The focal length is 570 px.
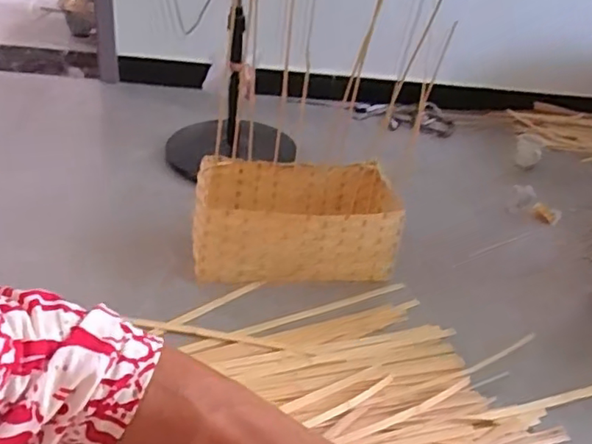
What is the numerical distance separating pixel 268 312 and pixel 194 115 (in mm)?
787

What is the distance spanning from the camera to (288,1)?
1639 mm

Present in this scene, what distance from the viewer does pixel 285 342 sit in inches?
42.99

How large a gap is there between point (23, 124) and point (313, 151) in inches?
37.38

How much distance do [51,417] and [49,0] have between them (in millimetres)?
2525

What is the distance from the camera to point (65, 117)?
66.23 inches

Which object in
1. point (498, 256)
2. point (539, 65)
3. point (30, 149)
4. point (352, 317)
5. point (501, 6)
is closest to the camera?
point (352, 317)

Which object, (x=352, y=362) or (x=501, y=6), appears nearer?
(x=352, y=362)

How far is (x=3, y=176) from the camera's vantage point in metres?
1.63

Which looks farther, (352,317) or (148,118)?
(148,118)

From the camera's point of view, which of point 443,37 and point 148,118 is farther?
point 443,37

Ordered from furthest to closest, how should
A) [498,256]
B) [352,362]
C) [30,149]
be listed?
1. [30,149]
2. [498,256]
3. [352,362]

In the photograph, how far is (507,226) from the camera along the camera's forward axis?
1.54m

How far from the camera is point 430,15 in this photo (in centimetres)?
187.5

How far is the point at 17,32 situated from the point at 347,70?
1.45m

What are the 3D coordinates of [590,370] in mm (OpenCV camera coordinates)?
(587, 297, 1148)

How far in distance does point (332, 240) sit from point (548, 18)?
1.30m

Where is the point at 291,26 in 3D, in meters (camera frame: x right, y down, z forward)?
(-0.013, -0.588, 1.726)

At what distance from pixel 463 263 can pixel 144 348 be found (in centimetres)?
115.5

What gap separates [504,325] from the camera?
117.2 centimetres

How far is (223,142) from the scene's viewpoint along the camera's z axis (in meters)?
1.73

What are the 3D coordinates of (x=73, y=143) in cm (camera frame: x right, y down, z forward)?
(-64.1, -22.6, 165.9)

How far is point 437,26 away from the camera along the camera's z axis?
1924 mm
